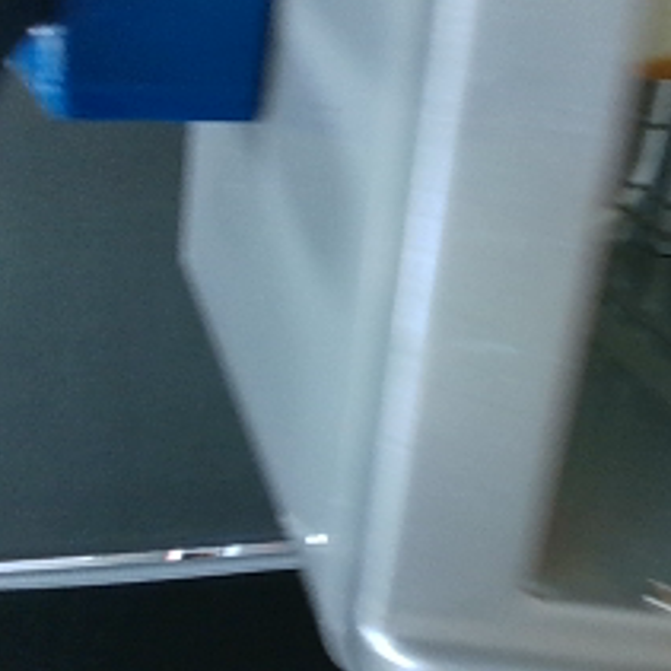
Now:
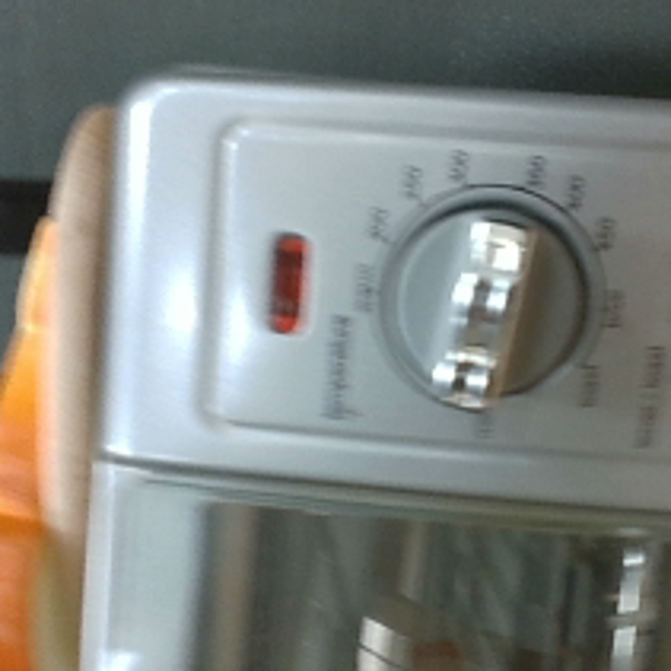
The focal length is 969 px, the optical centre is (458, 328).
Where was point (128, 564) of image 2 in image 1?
out of view
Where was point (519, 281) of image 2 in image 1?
out of view
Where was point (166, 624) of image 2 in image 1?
out of view
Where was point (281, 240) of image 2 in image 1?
out of view
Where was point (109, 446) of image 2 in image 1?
out of view
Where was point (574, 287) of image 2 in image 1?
out of view
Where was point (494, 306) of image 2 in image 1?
out of view
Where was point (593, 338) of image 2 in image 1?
out of view
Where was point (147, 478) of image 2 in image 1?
out of view
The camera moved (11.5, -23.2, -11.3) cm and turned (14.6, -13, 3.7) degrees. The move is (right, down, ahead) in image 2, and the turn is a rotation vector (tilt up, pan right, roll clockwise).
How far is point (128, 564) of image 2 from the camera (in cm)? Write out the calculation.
In image 1: out of view, so can't triangulate
Depth by eye ≈ 20.3 cm
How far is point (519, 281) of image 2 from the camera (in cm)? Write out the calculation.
In image 1: out of view, so can't triangulate
Depth by eye ≈ 16.7 cm
